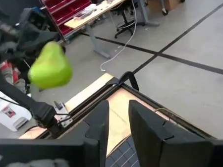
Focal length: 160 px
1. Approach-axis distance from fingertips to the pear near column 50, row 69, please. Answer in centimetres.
16.8 centimeters
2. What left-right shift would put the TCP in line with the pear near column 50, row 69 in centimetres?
left: 10.1 centimeters
